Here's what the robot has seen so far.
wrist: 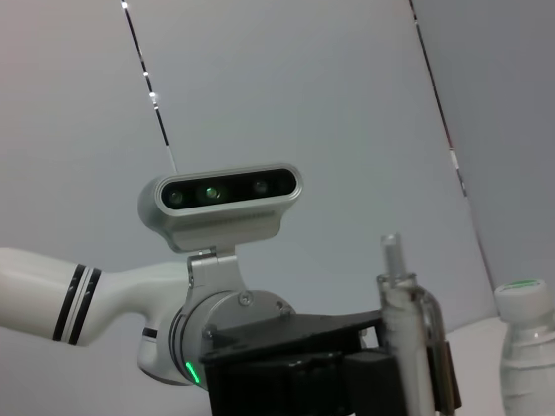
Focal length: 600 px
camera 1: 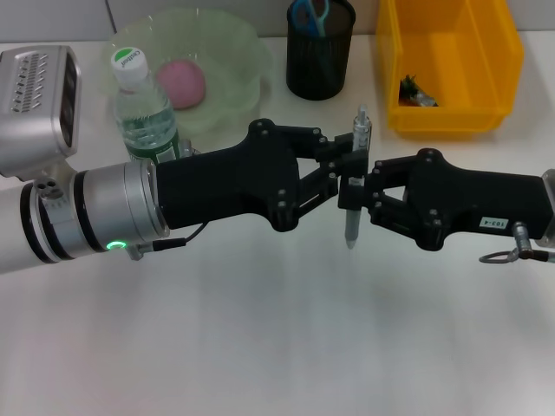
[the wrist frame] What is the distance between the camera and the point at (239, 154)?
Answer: About 85.7 centimetres from the camera.
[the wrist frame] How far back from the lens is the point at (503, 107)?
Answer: About 76.6 centimetres.
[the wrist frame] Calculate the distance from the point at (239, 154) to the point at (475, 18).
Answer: About 35.4 centimetres apart.
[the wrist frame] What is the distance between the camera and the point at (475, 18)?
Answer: It's roughly 76.5 centimetres from the lens.
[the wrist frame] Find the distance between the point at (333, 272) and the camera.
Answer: Around 88.4 centimetres.
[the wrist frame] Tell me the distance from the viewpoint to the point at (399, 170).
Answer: It's 90.1 centimetres away.
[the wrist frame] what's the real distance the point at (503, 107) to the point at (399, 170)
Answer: I get 18.4 centimetres.
